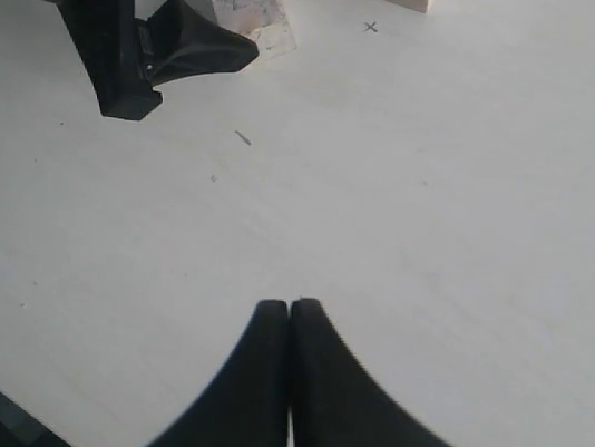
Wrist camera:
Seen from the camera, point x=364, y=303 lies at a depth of 12.7 inches.
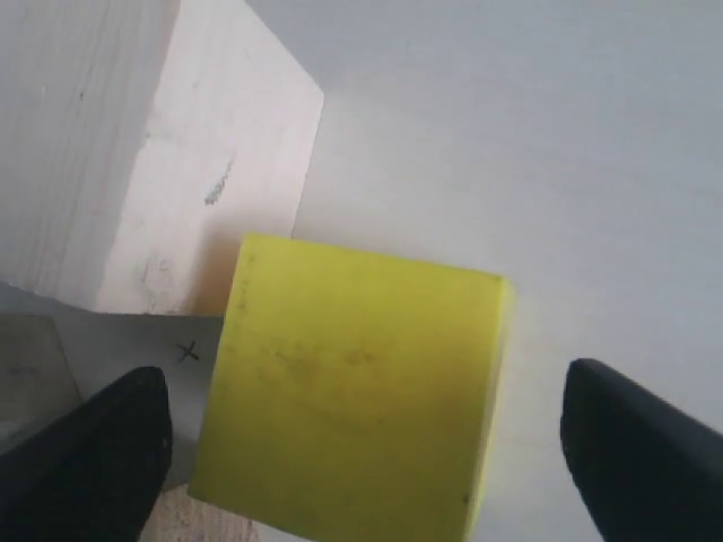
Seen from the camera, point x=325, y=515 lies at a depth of 4.4 inches.
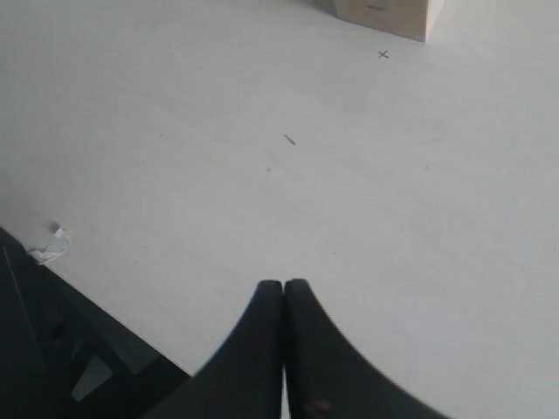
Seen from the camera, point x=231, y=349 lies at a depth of 3.2 inches.
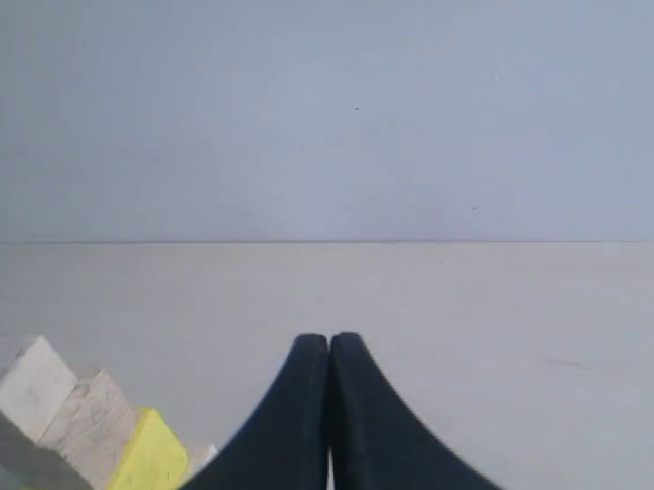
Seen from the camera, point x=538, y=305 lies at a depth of 19.7 inches.
